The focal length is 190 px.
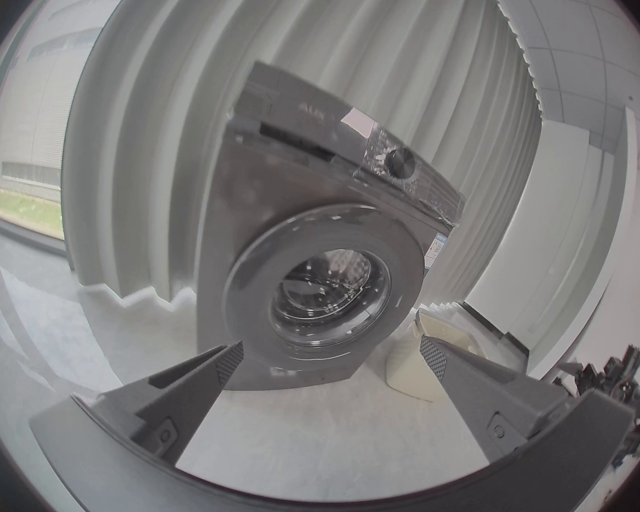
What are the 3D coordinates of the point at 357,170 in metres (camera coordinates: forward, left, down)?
(0.295, -0.063, -0.143)

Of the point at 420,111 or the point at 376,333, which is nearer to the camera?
the point at 376,333

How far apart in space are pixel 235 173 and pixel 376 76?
2.527ft

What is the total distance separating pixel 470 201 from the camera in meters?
1.108

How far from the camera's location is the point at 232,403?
49.8 centimetres

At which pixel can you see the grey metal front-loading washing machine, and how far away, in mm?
(306, 202), 305 mm

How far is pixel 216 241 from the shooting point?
29.1 centimetres

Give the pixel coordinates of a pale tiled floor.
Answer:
(299, 433)

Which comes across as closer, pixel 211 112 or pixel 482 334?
pixel 211 112

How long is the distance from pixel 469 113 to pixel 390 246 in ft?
3.684

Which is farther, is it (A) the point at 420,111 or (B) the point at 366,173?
(A) the point at 420,111

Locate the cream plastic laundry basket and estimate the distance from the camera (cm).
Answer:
[407, 371], 70.9 cm

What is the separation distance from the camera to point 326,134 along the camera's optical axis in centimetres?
25.0

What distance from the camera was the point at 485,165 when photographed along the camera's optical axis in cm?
98.5

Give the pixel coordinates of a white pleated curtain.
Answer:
(154, 114)

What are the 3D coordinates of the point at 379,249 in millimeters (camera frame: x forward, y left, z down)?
(386, -126, -14)

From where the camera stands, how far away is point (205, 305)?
0.342 meters

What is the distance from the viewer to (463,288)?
1868mm

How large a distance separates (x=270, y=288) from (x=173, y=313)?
26.71 inches

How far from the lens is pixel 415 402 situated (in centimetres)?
71.3

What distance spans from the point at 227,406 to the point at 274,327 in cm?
38.3
